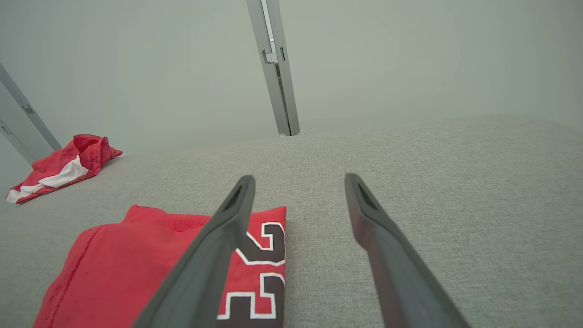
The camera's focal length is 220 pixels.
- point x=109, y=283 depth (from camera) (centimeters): 18.7
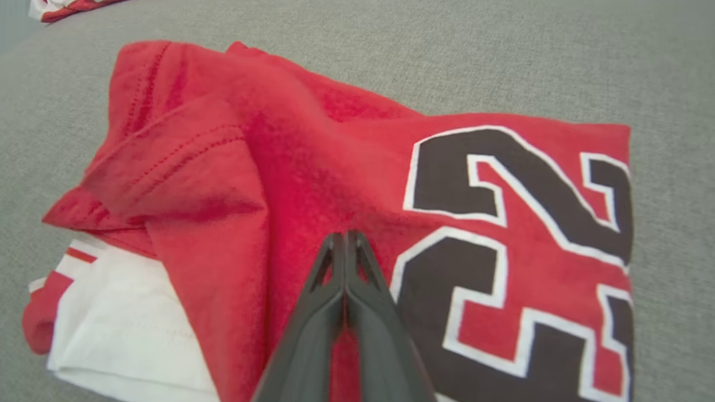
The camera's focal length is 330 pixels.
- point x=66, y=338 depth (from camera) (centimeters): 10.8
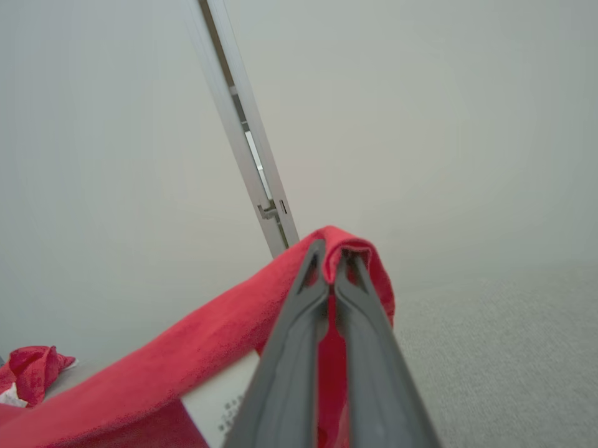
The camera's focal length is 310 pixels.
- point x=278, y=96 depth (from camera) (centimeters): 64.1
